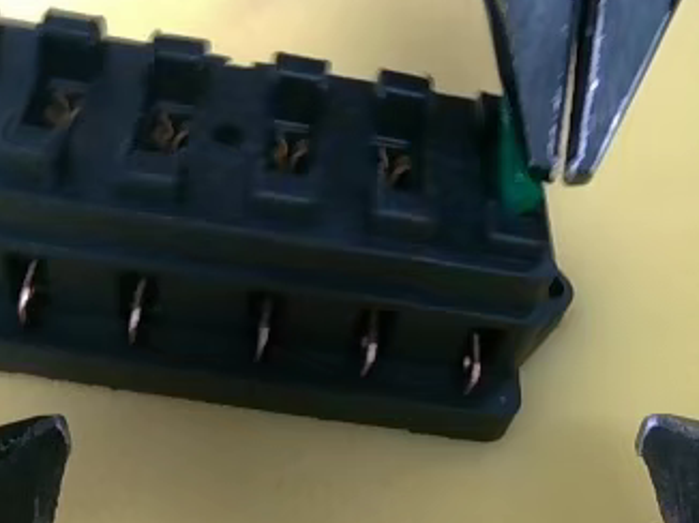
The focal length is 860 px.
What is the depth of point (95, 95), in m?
0.119
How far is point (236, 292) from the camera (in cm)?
11.5
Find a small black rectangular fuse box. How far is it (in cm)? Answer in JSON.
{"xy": [157, 217], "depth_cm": 10.9}
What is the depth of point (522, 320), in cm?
11.2
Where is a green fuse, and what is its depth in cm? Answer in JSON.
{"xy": [519, 191], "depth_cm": 10.9}
